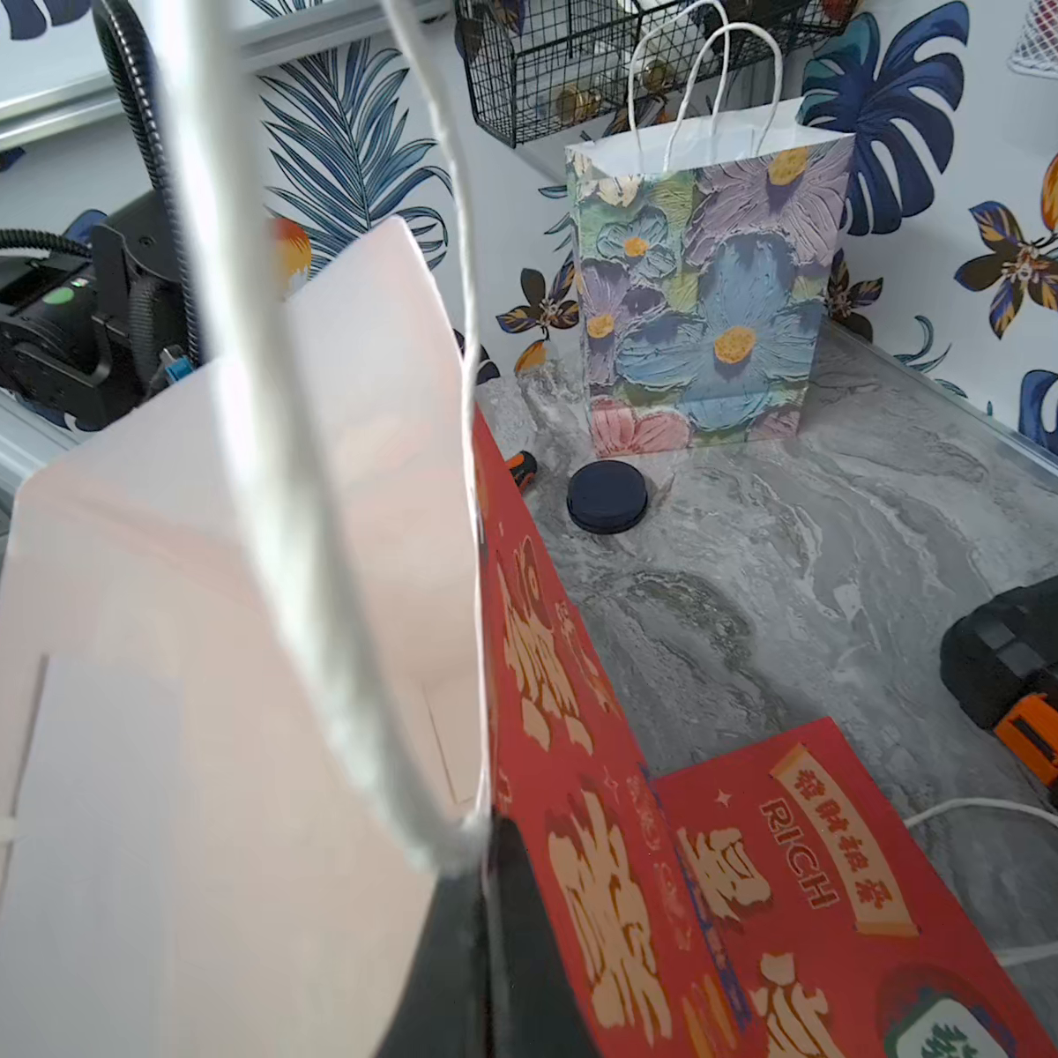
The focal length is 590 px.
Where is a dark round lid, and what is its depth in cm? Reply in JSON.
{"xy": [607, 487], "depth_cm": 60.3}
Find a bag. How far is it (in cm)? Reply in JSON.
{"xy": [706, 236], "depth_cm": 49.9}
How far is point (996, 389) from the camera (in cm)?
60.6
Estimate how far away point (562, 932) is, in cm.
8.8
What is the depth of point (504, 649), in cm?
11.4
